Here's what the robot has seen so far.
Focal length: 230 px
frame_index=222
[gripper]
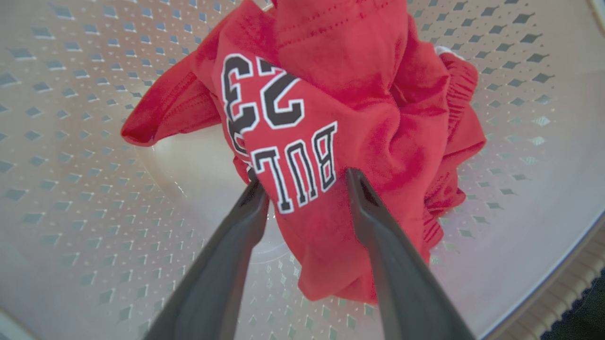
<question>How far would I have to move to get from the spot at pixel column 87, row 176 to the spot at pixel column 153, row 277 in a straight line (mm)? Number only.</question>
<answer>72</answer>
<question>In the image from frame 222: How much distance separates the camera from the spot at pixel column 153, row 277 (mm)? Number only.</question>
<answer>138</answer>
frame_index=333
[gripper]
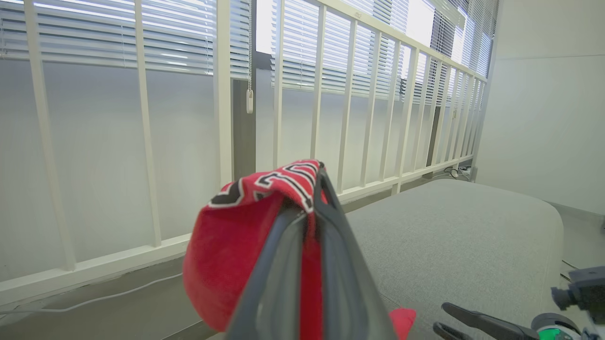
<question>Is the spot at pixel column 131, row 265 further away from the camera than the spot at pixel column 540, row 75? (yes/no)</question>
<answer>No.</answer>
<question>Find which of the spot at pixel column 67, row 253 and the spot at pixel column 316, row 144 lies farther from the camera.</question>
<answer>spot at pixel column 316, row 144</answer>
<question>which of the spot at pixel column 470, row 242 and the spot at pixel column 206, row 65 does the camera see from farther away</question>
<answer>spot at pixel column 206, row 65</answer>
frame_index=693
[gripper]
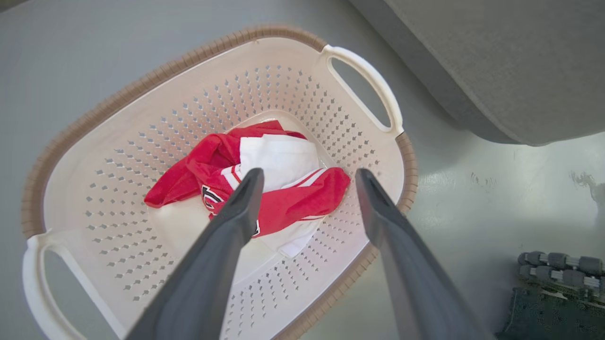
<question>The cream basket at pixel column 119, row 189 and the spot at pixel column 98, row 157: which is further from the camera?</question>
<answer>cream basket at pixel column 119, row 189</answer>
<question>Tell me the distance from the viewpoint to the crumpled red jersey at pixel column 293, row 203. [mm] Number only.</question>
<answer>277</answer>
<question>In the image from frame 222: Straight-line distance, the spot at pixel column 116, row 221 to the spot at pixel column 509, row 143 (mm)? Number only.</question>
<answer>248</answer>
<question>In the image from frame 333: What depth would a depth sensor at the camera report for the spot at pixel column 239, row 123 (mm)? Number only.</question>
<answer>928</answer>
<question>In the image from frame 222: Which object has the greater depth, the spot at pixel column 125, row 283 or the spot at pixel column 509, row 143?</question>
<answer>spot at pixel column 509, row 143</answer>
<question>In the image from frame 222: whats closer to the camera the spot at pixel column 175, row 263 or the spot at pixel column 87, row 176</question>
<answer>spot at pixel column 87, row 176</answer>
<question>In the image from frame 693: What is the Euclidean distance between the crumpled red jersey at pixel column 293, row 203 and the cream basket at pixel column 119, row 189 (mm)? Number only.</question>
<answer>178</answer>
